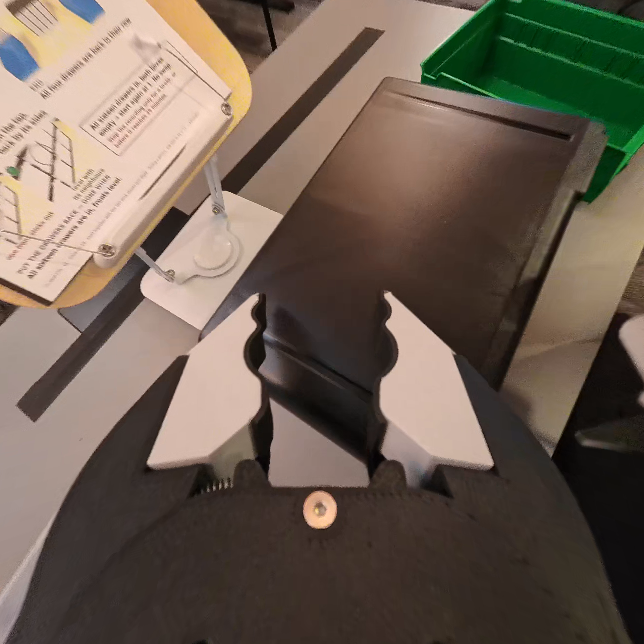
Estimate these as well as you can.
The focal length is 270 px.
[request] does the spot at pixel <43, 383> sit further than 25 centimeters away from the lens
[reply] Yes
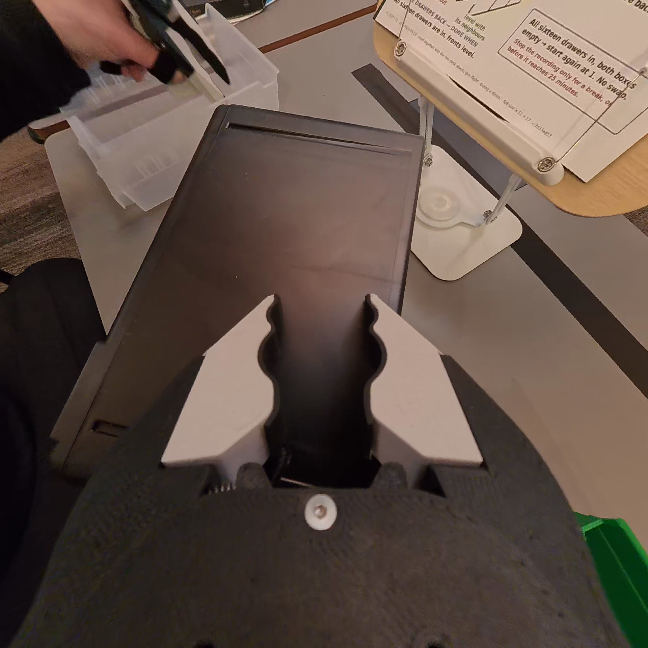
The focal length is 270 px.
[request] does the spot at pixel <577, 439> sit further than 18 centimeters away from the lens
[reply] Yes
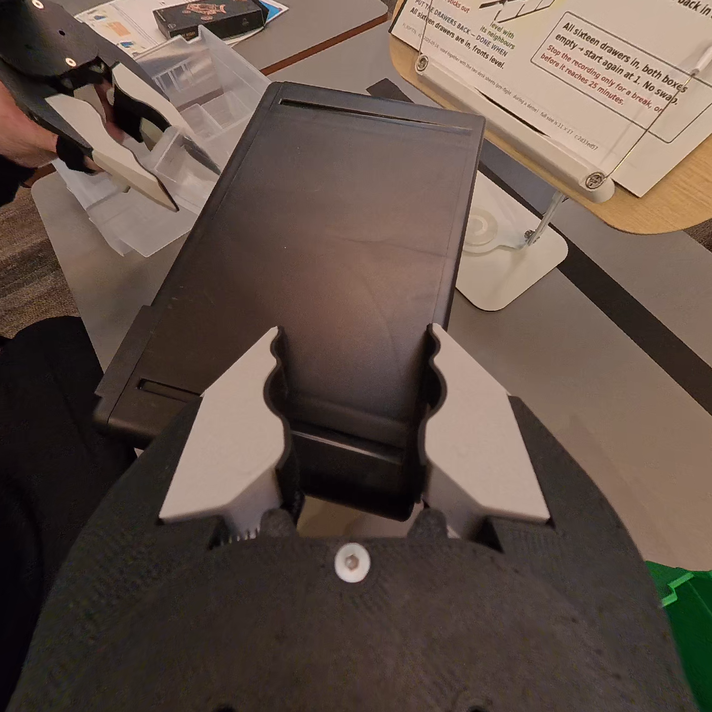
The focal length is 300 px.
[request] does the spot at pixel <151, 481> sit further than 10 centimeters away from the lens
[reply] No
